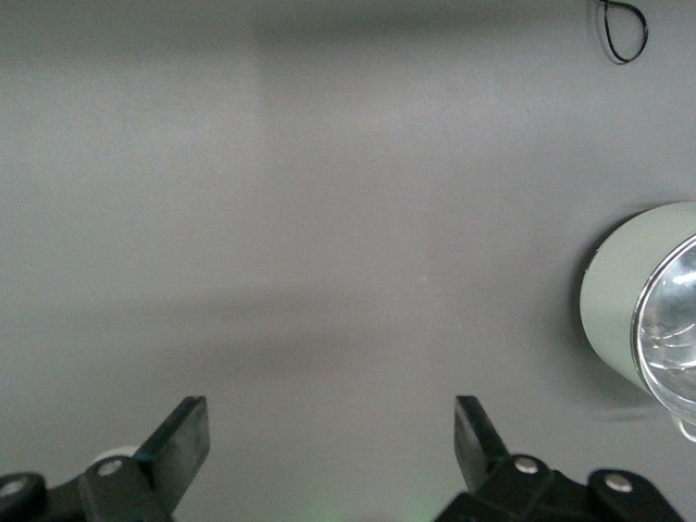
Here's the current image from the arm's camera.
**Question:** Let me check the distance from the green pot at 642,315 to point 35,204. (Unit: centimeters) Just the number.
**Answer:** 76.5

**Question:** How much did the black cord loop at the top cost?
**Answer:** I can't tell its price from a photo.

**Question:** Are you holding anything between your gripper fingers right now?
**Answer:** No, nothing.

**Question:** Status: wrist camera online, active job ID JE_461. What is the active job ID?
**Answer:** The active job ID is JE_461.

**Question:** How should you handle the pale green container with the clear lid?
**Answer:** Gently, keeping it level so the lid stays on.

